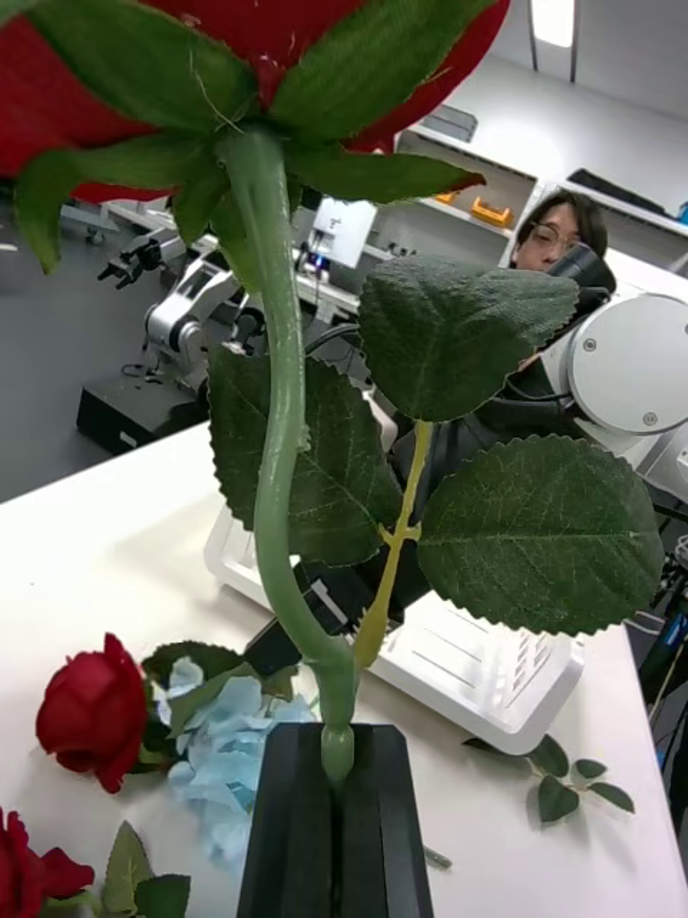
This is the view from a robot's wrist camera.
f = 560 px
Confirm or deny: the red flower at 101,715 is wider than 3cm. Return a boolean.
Answer:
True
Please estimate how far the red flower at 101,715 lies from the blue flower at 222,750. No need to be exact.
Answer:
The distance separating the red flower at 101,715 and the blue flower at 222,750 is roughly 8cm.
depth from camera for the blue flower at 222,750
No need to be exact.
Answer:
The depth at the blue flower at 222,750 is 35cm.
